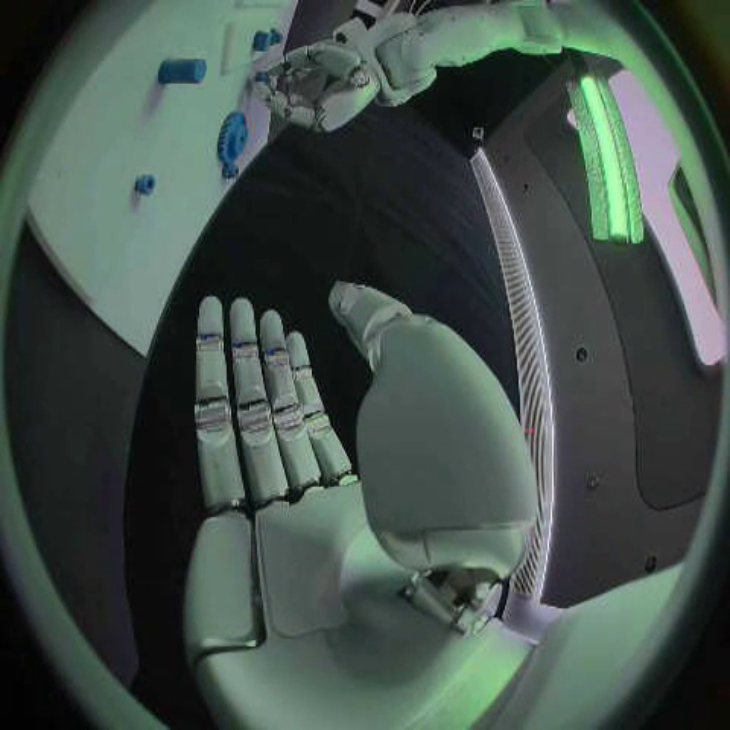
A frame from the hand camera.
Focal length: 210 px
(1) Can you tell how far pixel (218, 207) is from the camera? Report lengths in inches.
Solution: ~9.2 inches.
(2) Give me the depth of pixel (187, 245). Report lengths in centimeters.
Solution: ~19.4 centimeters.
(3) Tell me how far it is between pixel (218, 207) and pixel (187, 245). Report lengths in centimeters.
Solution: ~7.8 centimeters.
